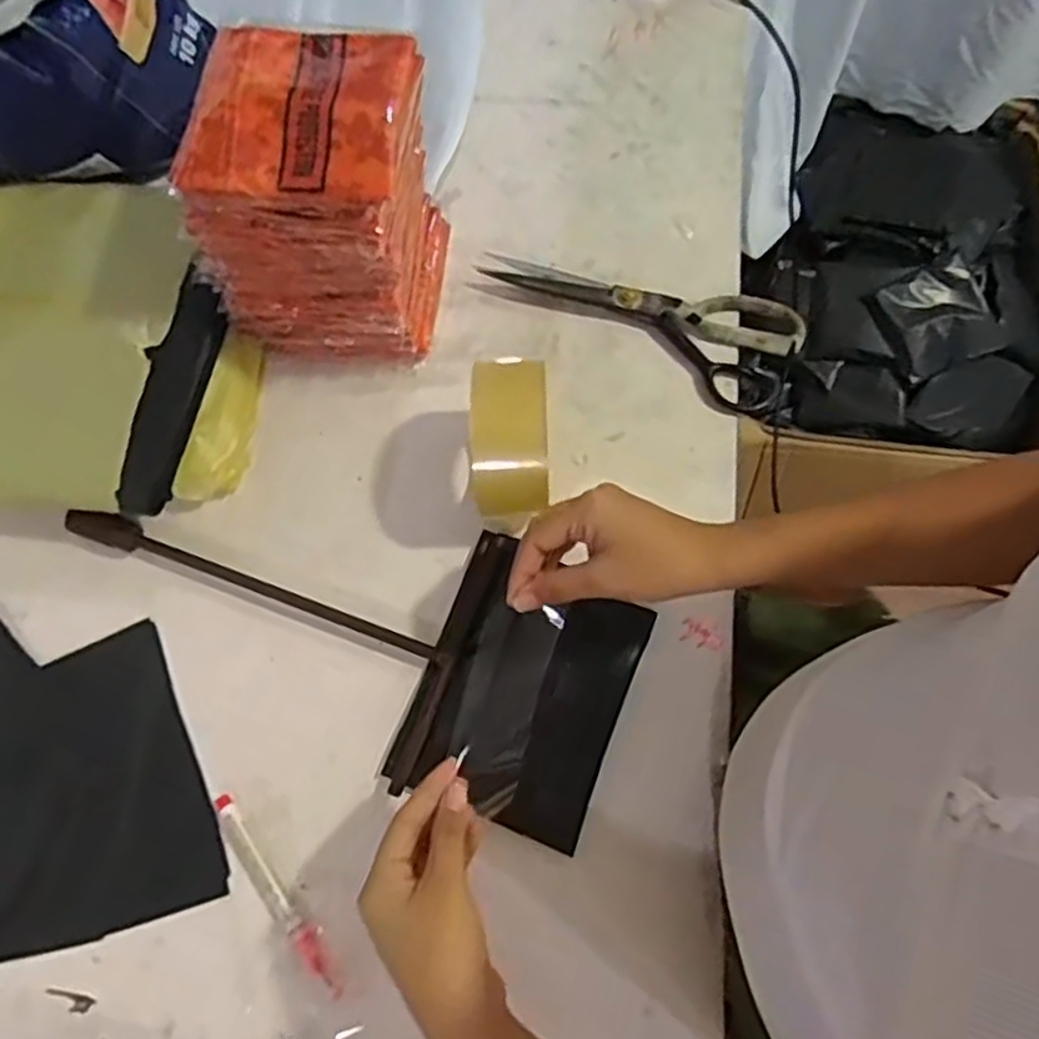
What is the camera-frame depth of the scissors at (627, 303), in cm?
62.3
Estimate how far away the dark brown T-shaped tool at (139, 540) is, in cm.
55.7
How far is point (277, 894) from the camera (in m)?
0.49
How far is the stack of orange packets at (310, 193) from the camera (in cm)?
55.6
